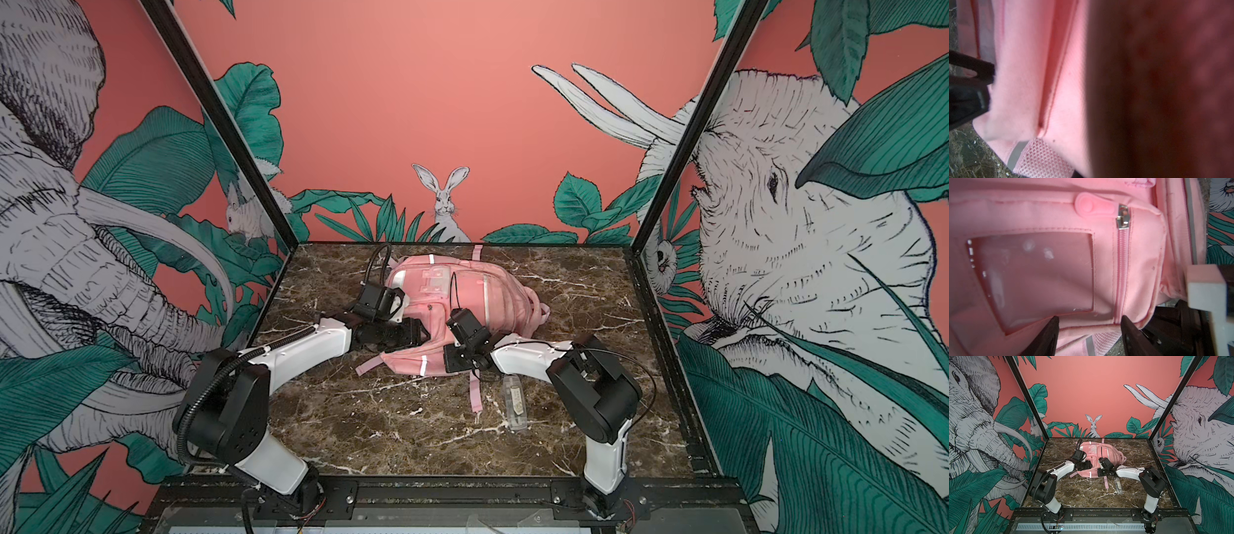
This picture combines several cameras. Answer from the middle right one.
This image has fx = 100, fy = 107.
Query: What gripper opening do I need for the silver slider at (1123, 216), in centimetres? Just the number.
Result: 1.0
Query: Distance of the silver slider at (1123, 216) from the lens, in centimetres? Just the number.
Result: 7.6
